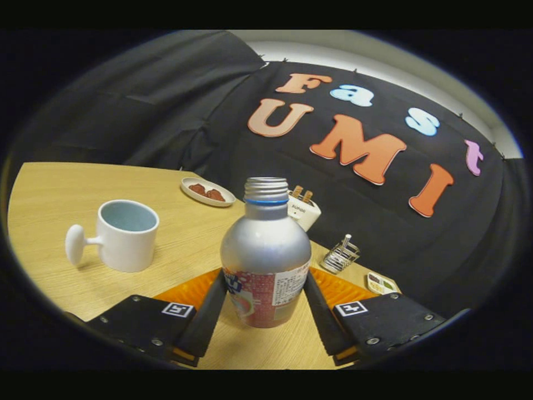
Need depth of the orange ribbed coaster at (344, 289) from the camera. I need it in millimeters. 100 millimeters
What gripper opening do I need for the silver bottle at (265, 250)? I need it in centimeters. 5.9 centimeters
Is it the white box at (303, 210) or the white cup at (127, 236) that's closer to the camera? The white cup
